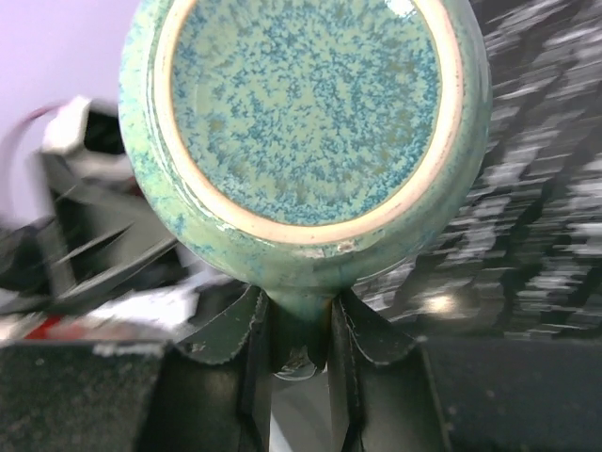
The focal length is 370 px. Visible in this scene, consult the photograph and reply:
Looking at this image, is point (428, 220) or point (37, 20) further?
point (37, 20)

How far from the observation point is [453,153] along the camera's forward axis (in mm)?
87

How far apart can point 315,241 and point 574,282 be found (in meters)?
0.465

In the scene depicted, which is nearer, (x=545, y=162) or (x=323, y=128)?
(x=323, y=128)

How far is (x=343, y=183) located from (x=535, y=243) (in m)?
0.468

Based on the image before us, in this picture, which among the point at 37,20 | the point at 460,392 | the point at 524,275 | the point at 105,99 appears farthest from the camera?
the point at 105,99

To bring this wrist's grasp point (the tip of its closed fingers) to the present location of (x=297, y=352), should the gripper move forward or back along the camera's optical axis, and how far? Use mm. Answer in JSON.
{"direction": "back", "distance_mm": 34}

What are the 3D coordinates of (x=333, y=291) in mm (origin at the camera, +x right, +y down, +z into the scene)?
(8, 17, 103)

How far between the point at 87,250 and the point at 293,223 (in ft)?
0.594

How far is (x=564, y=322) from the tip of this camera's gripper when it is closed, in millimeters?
412

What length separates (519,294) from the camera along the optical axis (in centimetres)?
45.2

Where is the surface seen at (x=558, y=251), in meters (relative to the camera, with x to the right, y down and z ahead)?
(0.309, 0.027, 0.444)

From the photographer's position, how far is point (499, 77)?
1.838 feet

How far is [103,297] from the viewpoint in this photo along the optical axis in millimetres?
219

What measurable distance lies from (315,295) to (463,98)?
0.206 ft

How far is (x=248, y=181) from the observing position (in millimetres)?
86

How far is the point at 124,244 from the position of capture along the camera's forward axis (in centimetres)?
20.7

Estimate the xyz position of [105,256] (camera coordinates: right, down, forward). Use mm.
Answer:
(-116, 15, 213)

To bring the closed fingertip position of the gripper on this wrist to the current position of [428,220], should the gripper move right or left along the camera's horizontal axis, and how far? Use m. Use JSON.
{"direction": "right", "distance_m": 0.032}

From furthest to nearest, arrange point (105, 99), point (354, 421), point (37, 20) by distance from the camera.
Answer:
point (105, 99) > point (37, 20) > point (354, 421)

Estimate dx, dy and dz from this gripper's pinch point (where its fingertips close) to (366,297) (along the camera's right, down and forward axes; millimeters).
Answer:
(96, 83, 415)

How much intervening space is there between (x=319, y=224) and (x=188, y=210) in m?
0.031

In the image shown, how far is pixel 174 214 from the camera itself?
0.297ft

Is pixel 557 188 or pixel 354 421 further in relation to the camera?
pixel 557 188

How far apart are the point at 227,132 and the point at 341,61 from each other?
33 mm

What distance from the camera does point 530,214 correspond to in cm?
47.5

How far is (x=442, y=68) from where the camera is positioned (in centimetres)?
8.8
